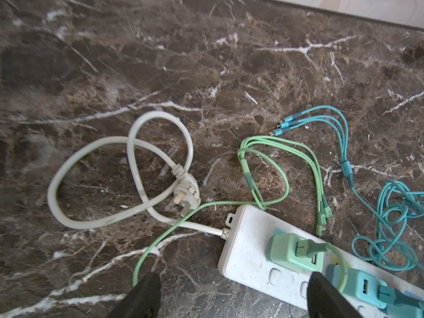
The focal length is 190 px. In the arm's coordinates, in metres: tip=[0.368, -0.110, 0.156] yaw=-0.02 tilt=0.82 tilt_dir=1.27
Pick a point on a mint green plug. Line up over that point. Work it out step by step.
Mint green plug: pixel (292, 251)
Spot straight below the gripper: (197, 256)
Offset right in the picture ≈ 0.080 m
Offset up in the picture ≈ 0.008 m
Picture right, in the arm's axes = (cos(yaw), sin(yaw)) = (cos(-0.02), sin(-0.02)) = (1.000, -0.020)
Picture up, in the arm's axes = (-sin(yaw), cos(yaw)) = (0.020, 1.000)
Move = offset right · picture right + offset up · picture up = 0.080 · (1.000, -0.020) + 0.008 · (0.020, 1.000) = (0.080, 0.006) m
Target = tip + move = (0.368, -0.110) + (0.080, 0.006) = (0.448, -0.104) m
Distance to move = √(0.080² + 0.006²) = 0.080 m
Already lined up (within 0.02 m)? 0.080 ≥ 0.02, so no
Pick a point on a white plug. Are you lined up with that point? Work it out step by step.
White plug: pixel (183, 192)
Spot straight below the gripper: (197, 256)
Offset right in the picture ≈ -0.023 m
Offset up in the picture ≈ 0.065 m
Picture right, in the arm's axes = (cos(yaw), sin(yaw)) = (cos(-0.02), sin(-0.02)) = (1.000, -0.020)
Picture up, in the arm's axes = (-sin(yaw), cos(yaw)) = (0.020, 1.000)
Move = offset right · picture right + offset up · picture up = -0.023 · (1.000, -0.020) + 0.065 · (0.020, 1.000) = (-0.022, 0.065) m
Target = tip + move = (0.368, -0.110) + (-0.022, 0.065) = (0.346, -0.045) m
Distance to move = √((-0.022)² + 0.065²) = 0.069 m
Lined up (within 0.02 m)? 0.069 ≥ 0.02, so no
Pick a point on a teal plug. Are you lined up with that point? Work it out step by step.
Teal plug: pixel (363, 287)
Spot straight below the gripper: (197, 256)
Offset right in the picture ≈ 0.166 m
Offset up in the picture ≈ -0.028 m
Picture right, in the arm's axes = (cos(yaw), sin(yaw)) = (cos(-0.02), sin(-0.02)) = (1.000, -0.020)
Picture up, in the arm's axes = (-sin(yaw), cos(yaw)) = (0.020, 1.000)
Move = offset right · picture right + offset up · picture up = 0.166 · (1.000, -0.020) + (-0.028) · (0.020, 1.000) = (0.165, -0.031) m
Target = tip + move = (0.368, -0.110) + (0.165, -0.031) = (0.533, -0.141) m
Distance to move = √(0.165² + (-0.031)²) = 0.168 m
Lined up (within 0.02 m)? 0.168 ≥ 0.02, so no
